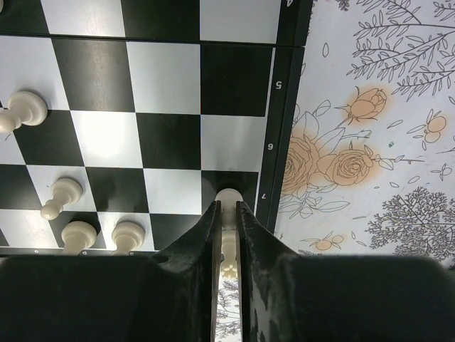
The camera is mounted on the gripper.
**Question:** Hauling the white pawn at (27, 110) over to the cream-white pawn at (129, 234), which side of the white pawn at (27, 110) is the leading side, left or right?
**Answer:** Right

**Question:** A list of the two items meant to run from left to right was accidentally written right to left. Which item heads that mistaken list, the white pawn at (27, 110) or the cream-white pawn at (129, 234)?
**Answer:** The cream-white pawn

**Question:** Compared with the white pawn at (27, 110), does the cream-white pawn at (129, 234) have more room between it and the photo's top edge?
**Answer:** Yes

